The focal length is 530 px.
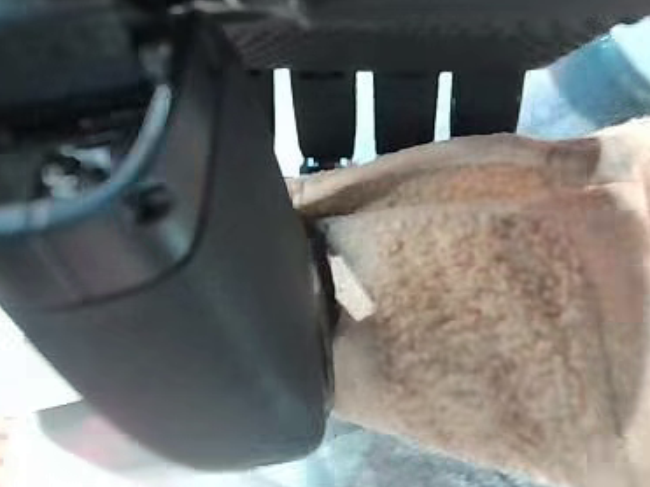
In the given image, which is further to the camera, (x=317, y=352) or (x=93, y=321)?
(x=317, y=352)

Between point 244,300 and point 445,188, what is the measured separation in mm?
51

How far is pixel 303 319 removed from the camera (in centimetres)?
8.9

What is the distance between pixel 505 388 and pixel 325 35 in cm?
7.3

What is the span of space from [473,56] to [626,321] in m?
0.056

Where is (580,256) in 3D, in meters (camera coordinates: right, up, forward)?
(0.048, -0.002, 0.097)

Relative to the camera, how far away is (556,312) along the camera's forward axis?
99 mm

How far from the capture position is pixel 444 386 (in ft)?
0.343

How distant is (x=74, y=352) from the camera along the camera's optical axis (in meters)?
0.071

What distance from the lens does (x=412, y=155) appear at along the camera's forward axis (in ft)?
0.350

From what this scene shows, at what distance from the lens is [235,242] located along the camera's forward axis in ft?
0.223

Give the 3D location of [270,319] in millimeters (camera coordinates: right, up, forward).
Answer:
(-8, -11, 80)

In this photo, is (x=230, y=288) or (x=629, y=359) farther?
(x=629, y=359)

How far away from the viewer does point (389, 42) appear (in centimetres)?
7.7

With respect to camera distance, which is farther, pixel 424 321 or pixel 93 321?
pixel 424 321

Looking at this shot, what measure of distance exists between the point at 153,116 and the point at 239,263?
2.2cm

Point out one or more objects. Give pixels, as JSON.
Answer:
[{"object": "cloth", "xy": [503, 323]}]

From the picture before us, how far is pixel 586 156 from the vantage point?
10.1cm
